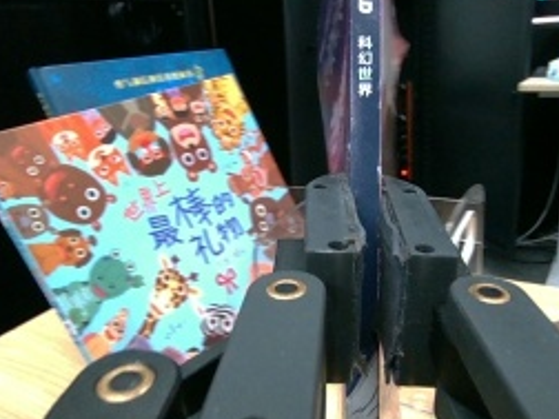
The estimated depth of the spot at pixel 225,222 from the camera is 0.5 metres.
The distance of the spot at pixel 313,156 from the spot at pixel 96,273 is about 1.4 metres.
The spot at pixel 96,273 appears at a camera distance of 0.4 metres.
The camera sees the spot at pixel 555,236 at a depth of 1.9 metres.
